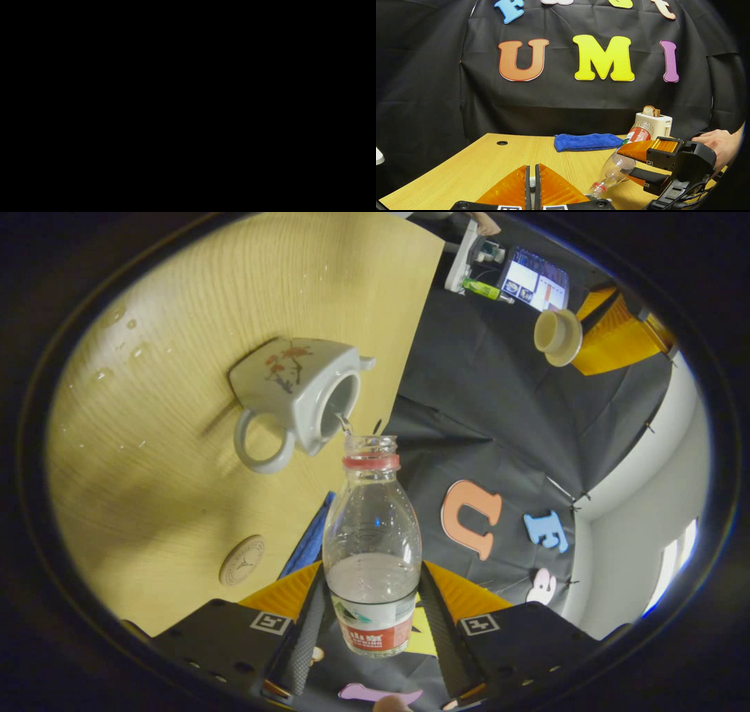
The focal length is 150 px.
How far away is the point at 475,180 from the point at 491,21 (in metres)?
1.110

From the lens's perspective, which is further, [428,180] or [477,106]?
[477,106]

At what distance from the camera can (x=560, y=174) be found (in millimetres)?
410

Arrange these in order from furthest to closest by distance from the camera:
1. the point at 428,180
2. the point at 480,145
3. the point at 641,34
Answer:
the point at 641,34, the point at 480,145, the point at 428,180

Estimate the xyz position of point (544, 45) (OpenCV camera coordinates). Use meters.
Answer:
(-0.102, -0.407, 0.820)

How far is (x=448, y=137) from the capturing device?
665 mm

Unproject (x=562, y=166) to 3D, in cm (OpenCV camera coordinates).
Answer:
(0.5, 23.9, 46.3)

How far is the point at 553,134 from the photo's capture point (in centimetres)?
81.1

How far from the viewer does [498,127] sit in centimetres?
82.9

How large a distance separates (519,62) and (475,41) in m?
0.392

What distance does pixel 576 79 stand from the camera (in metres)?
0.799

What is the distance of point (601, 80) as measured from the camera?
789 millimetres

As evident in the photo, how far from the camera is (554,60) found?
80.8cm

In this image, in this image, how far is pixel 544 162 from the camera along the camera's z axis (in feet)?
1.600

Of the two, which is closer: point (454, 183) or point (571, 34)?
point (454, 183)

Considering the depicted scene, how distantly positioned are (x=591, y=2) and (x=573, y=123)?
0.946m

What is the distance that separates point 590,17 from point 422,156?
1.401 m

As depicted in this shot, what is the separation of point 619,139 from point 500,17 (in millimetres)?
1193

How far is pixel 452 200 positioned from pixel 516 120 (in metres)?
0.646

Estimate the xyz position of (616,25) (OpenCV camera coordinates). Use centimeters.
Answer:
(37.0, -56.6, 76.6)

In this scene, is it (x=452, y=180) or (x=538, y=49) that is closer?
(x=452, y=180)

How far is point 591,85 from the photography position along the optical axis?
79.3 cm

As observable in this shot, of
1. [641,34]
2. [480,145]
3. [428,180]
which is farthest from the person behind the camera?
[641,34]
